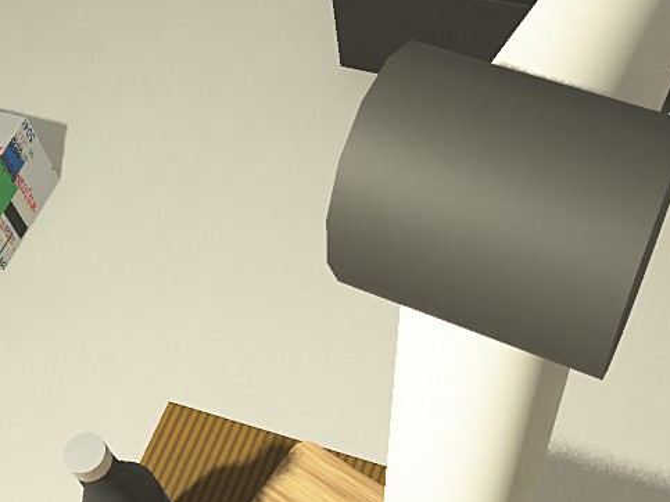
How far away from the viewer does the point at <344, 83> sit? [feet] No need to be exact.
7ft.
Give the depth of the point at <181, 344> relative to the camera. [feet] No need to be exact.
6ft.
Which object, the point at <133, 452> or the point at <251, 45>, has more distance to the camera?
The point at <251, 45>.
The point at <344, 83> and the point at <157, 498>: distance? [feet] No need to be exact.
5ft.
